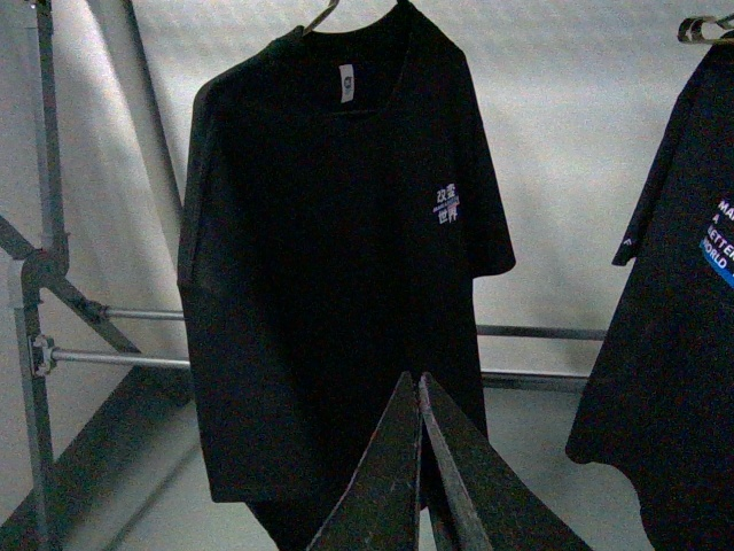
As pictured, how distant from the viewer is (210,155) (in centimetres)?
30.3

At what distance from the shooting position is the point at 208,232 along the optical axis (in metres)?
0.311

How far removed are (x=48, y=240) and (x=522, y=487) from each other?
1194 mm

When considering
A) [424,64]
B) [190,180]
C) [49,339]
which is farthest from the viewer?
[49,339]

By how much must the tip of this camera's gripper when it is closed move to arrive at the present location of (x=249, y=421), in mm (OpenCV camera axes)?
(-96, 83, 240)

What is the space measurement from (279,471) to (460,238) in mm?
368

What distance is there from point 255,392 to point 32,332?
2.937ft

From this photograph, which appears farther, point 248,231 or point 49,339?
point 49,339

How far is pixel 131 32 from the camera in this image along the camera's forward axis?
116.5 centimetres

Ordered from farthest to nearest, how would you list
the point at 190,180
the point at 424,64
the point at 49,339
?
the point at 49,339, the point at 424,64, the point at 190,180

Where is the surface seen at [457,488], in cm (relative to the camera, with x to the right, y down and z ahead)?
(1.4, 3.1, 6.9)

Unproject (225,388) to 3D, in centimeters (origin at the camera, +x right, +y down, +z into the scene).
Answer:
(-10.4, 7.9, 33.4)

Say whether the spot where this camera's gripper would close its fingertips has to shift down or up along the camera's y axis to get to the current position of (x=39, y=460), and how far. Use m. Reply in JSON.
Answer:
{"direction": "down", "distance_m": 0.395}

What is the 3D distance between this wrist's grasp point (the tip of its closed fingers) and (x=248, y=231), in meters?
0.250

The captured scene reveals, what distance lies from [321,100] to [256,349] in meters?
0.219

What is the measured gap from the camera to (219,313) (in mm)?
324

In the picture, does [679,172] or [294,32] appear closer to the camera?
[294,32]

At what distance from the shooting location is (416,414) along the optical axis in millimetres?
83

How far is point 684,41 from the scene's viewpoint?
1.868 ft

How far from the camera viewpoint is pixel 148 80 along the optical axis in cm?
124.0

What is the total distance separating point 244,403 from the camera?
0.338m

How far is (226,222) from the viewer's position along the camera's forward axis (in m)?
0.314

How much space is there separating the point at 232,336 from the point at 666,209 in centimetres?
62.6

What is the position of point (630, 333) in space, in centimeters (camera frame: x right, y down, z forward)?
(42.9, 8.5, 74.1)

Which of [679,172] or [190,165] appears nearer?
[190,165]

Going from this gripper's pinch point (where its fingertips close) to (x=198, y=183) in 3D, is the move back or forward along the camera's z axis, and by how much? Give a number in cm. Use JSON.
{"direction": "forward", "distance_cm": 20.3}

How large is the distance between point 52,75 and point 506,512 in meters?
1.207
